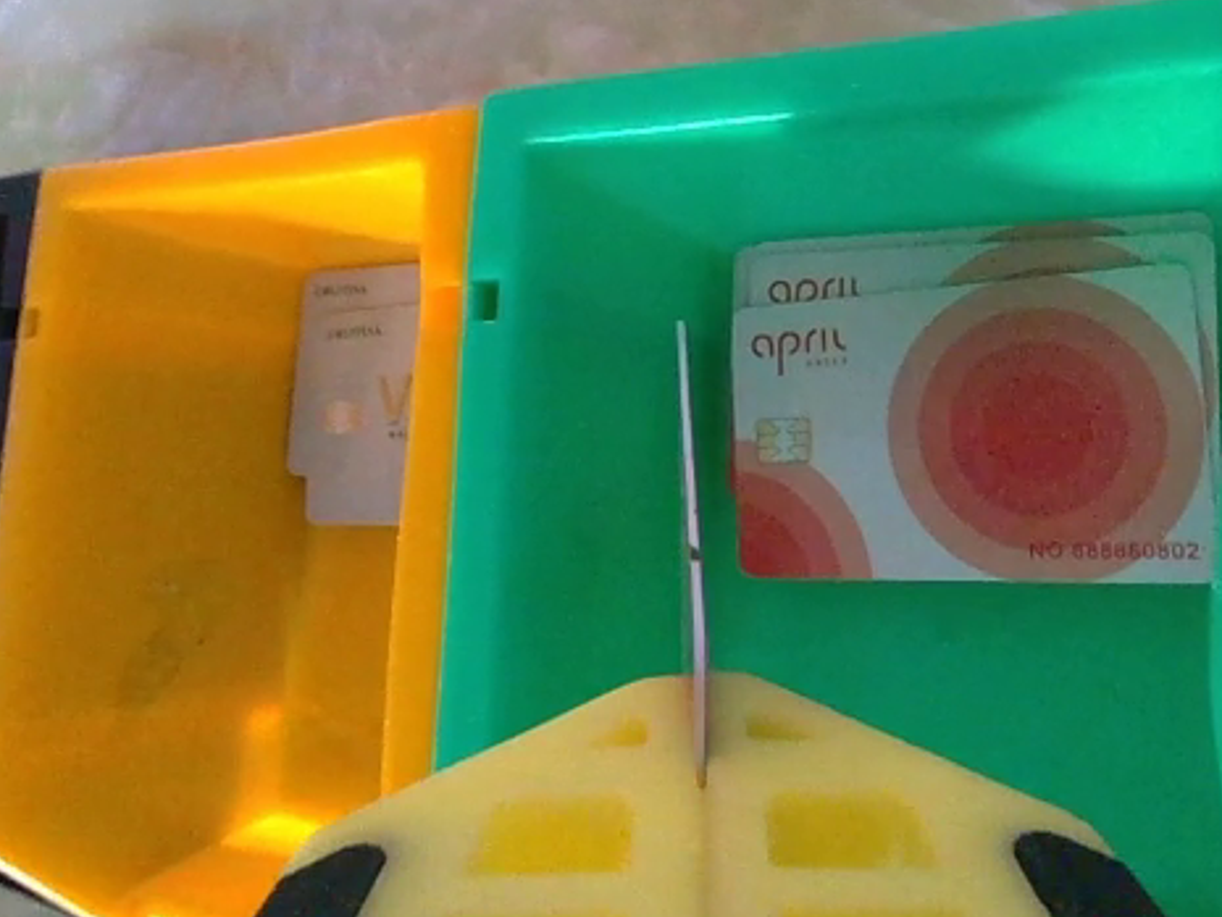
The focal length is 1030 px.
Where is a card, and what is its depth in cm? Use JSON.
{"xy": [992, 429], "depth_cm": 18.5}
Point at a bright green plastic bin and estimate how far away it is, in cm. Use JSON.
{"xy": [1189, 718], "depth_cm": 17.3}
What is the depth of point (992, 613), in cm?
18.9
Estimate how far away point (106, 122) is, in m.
0.348
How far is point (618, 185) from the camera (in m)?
0.170
